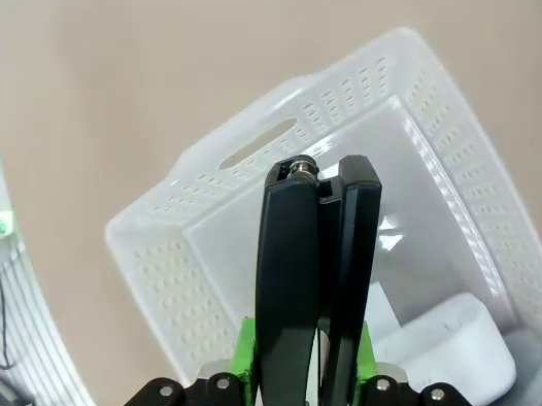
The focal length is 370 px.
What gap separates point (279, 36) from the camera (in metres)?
0.27

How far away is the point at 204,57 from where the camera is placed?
28.7 centimetres

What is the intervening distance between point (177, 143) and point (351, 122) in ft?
0.45

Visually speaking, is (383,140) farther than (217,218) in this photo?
No

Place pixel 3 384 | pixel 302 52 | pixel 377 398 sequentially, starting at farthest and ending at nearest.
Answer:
pixel 3 384
pixel 302 52
pixel 377 398

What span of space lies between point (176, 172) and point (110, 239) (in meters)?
0.06

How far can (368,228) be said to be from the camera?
3.96 inches

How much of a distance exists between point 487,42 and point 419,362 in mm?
230

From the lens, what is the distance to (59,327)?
0.32 metres

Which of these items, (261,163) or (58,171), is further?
(58,171)

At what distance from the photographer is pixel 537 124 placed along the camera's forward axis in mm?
218

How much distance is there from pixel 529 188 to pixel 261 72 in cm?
21.6

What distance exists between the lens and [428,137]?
0.23 metres

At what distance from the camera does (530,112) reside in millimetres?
219

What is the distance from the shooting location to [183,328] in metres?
0.22

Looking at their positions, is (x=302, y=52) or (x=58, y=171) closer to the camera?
(x=302, y=52)

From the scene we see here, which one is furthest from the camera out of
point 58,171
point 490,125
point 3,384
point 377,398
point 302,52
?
point 3,384

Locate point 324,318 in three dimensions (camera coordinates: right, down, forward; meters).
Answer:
(0.017, 0.037, 0.113)

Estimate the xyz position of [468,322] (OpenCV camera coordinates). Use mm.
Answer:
(103, 61, 167)

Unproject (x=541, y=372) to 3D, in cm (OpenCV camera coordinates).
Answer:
(14.8, 9.0, 14.9)

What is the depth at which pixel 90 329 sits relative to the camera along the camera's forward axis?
31.1cm

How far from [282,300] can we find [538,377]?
6.30 inches

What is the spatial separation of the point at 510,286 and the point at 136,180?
11.71 inches
